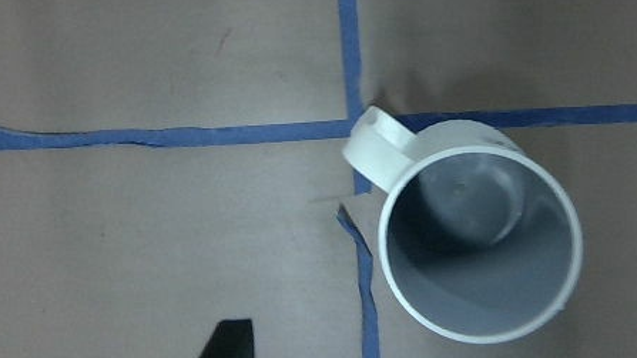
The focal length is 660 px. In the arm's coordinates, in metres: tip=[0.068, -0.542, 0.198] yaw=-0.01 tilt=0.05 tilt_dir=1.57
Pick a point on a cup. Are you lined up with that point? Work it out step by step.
Cup: pixel (479, 238)
Spot straight below the gripper: (425, 178)
Error right in the image ≈ 0.029 m
Error up in the image ≈ -0.035 m
Image right, in the arm's axes = (cos(yaw), sin(yaw)) = (cos(-0.01), sin(-0.01)) = (1.000, -0.010)
Image up, in the arm's axes = (-sin(yaw), cos(yaw)) = (0.010, 1.000)
Move = error right × image right + error up × image up = 0.029 × (1.000, -0.010) + (-0.035) × (0.010, 1.000) = (0.029, -0.035) m
Target = tip + move = (0.068, -0.542) + (0.029, -0.035) = (0.097, -0.577) m
Length of the move = √(0.029² + (-0.035)²) = 0.045 m
Lined up (within 0.02 m)? 0.045 ≥ 0.02, so no
